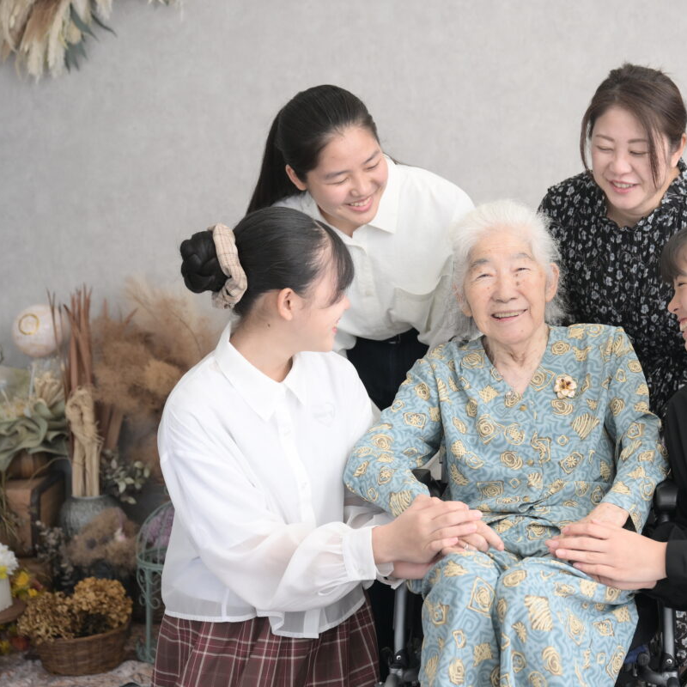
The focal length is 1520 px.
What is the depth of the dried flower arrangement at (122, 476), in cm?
410.0
